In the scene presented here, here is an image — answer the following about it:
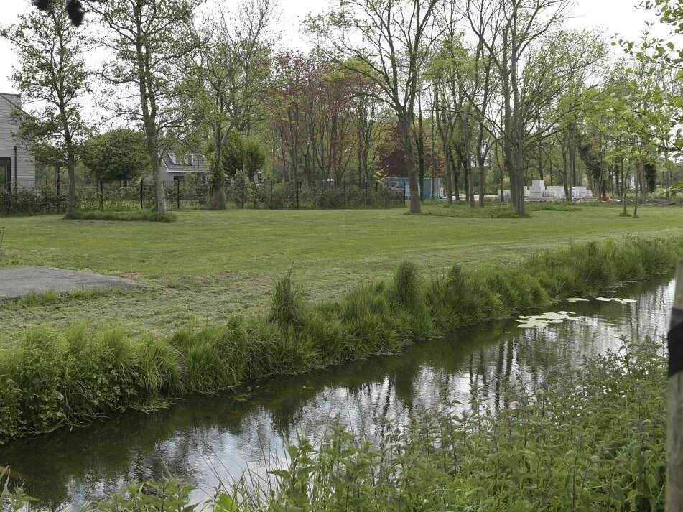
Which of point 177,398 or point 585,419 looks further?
point 177,398

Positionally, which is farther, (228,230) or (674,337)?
(228,230)

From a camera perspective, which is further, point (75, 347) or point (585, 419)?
point (75, 347)

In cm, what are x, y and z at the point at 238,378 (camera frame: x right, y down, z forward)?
(-106, 124, 732)

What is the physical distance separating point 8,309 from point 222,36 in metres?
30.4

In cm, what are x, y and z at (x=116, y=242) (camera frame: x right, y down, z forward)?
(-542, -33, 1693)

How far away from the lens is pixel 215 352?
7.20 meters

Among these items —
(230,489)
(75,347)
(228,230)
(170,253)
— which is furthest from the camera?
(228,230)

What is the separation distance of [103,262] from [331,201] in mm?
29153

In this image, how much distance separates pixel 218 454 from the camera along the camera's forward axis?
5584 millimetres

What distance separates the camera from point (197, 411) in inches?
257

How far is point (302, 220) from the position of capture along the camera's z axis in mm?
27623

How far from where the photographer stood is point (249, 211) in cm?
3498

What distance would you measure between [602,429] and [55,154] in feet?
81.5

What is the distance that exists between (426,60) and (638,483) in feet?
106

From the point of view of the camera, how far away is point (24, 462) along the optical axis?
5.21 metres

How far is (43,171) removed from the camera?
1690 inches

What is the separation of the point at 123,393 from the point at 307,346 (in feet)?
7.71

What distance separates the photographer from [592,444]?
14.7 ft

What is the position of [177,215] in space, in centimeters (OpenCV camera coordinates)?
(-693, -172, 2978)

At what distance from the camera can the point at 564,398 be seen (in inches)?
214

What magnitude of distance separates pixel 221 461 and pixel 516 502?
8.20 ft

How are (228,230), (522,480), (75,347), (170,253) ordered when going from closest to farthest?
(522,480), (75,347), (170,253), (228,230)
